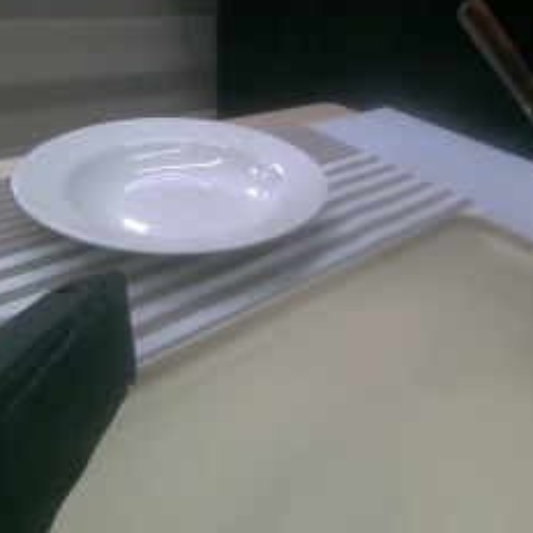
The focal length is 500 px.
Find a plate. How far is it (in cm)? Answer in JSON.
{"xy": [158, 185], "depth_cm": 39.4}
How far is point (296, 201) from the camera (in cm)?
35.9
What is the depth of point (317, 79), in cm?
139.7
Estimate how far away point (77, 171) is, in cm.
36.4
